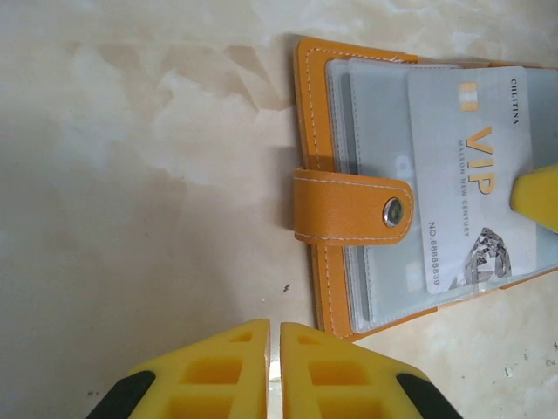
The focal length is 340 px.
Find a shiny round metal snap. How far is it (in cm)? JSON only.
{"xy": [394, 211], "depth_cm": 11.1}
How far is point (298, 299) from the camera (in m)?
0.11
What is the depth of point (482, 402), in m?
0.16
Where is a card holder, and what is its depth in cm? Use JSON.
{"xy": [351, 87], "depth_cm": 11.9}
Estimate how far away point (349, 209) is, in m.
0.10
